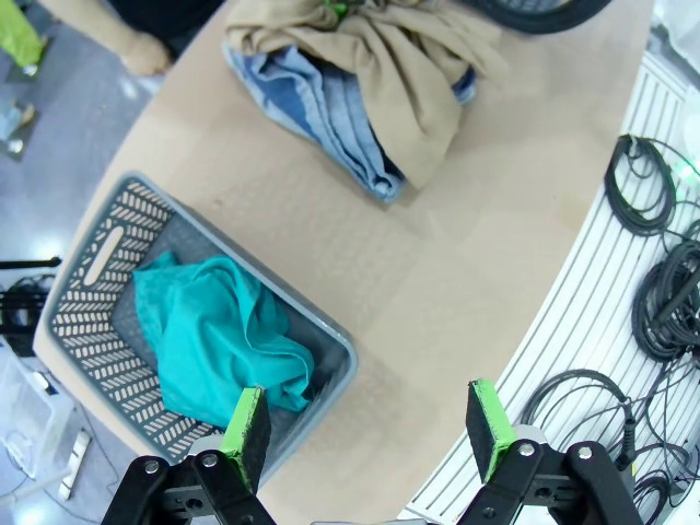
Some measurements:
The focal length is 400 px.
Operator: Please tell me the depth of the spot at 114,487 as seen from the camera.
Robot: 54.3 inches.
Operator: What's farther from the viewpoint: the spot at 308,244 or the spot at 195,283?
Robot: The spot at 308,244.
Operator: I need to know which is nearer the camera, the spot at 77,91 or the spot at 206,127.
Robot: The spot at 206,127.
